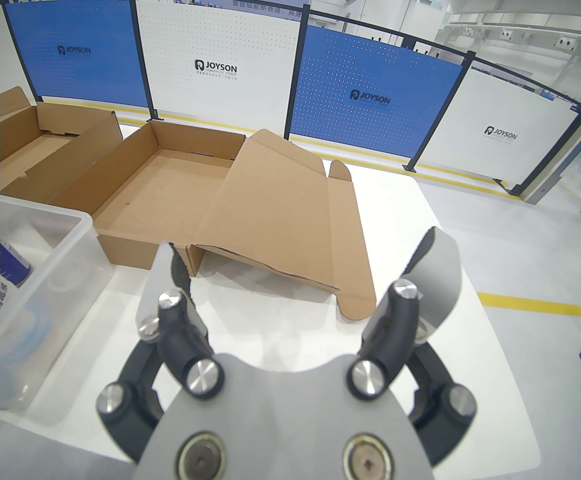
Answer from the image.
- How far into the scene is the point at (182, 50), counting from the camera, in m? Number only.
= 1.881
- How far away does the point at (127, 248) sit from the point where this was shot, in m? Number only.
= 0.268
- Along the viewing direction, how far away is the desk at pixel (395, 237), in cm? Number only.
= 42.2
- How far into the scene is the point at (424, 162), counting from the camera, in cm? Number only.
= 243.5
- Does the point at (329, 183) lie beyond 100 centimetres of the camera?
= No.
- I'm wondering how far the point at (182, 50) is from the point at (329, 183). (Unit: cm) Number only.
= 233.9
